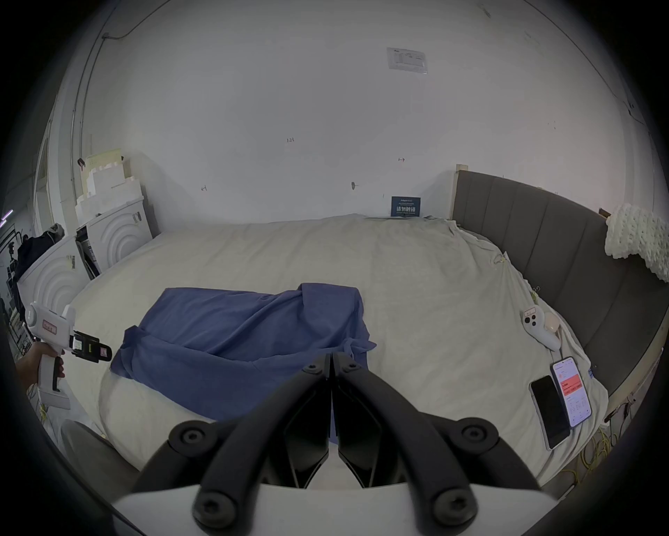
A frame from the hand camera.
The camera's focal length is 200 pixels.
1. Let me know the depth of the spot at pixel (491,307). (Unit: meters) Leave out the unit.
0.380
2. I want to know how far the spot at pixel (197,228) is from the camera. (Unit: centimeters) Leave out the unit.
112.0
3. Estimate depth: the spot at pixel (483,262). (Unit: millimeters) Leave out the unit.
546
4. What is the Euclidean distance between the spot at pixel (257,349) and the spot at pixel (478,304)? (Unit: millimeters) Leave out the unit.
505
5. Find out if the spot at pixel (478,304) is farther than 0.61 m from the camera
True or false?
False
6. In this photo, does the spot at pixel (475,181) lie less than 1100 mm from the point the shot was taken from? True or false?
True
